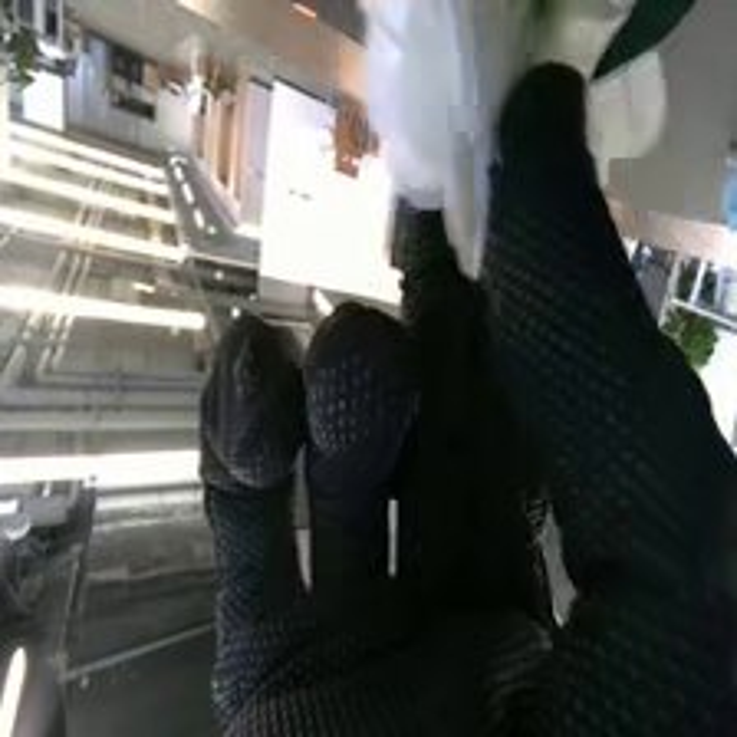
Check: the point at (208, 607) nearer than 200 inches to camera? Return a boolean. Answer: true
